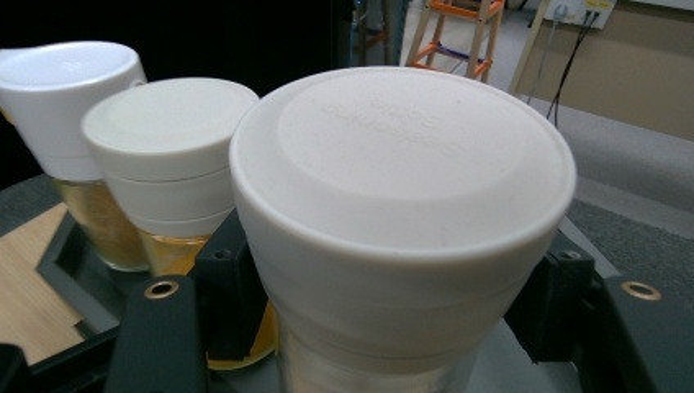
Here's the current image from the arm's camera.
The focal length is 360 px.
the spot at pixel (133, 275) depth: 0.23 meters.
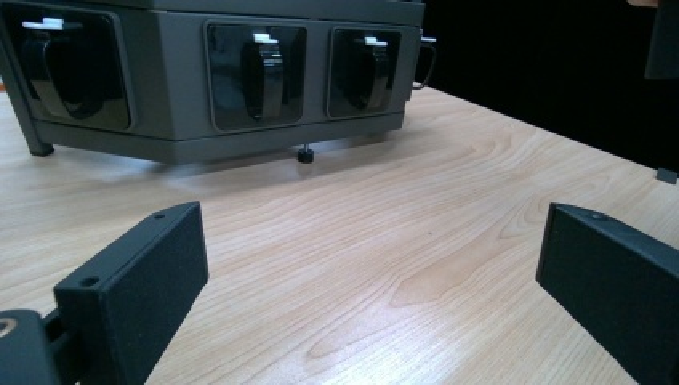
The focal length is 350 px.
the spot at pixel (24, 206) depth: 0.24 meters.
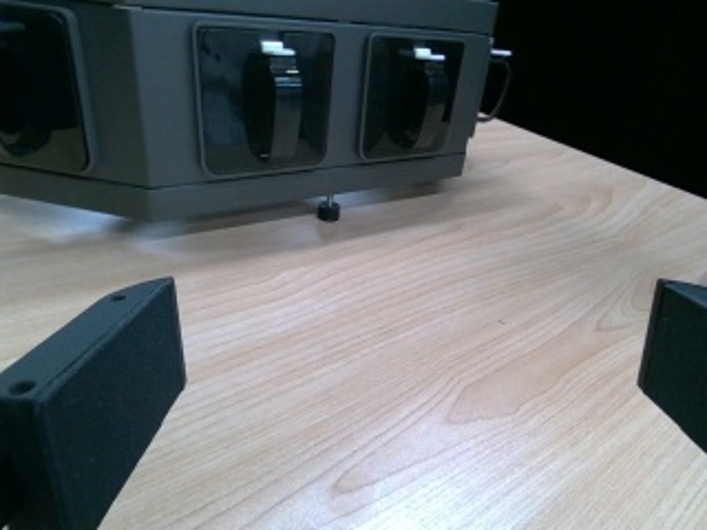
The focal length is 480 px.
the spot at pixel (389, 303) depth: 0.27 meters.
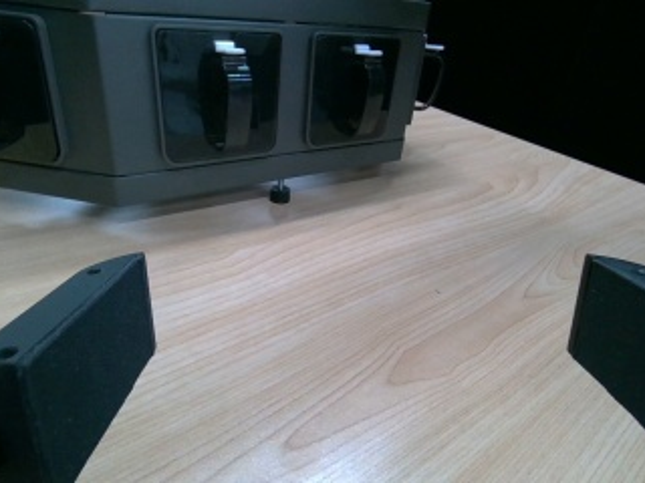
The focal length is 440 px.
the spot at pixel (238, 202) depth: 0.35 meters.
